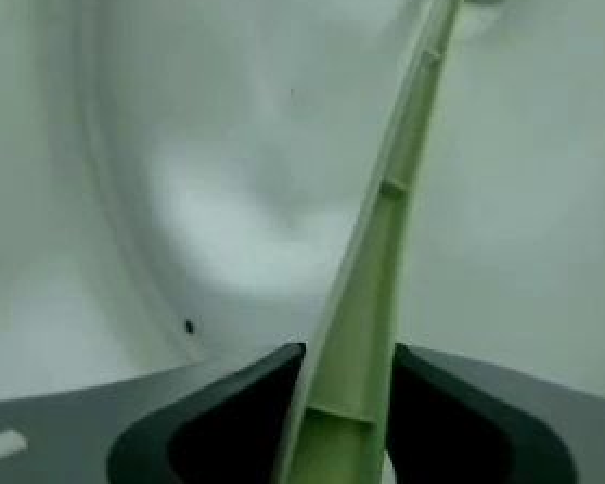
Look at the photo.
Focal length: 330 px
Point (603,27) lies at roughly thirteen centimetres from the camera.
Of point (564,105) and point (374,426), the more distant from the viewpoint is point (564,105).
The depth of point (332,391) is ten centimetres.
The 3D distance between point (311,480) and point (603,27) comes to thirty centimetres.
